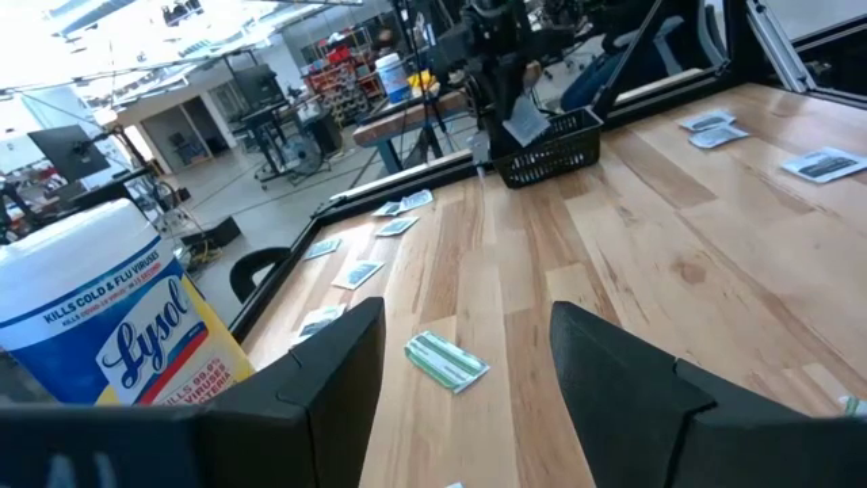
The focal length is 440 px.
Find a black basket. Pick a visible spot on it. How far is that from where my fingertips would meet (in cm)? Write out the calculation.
Where the fingertips would meet: at (477, 324), depth ~ 11.0 cm
Black basket: at (564, 149), depth ~ 63.1 cm
Ahead = object depth - fingertip depth = 63.1 - 11.0 = 52.1 cm
Right of the fingertips ~ 17.3 cm
Down from the fingertips ~ -15.9 cm
Distance = sqrt(ahead**2 + right**2 + down**2) = sqrt(52.1**2 + 17.3**2 + (-15.9)**2) = 57.2 cm
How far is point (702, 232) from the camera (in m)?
0.399
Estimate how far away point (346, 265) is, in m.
0.626
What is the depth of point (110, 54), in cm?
429.9
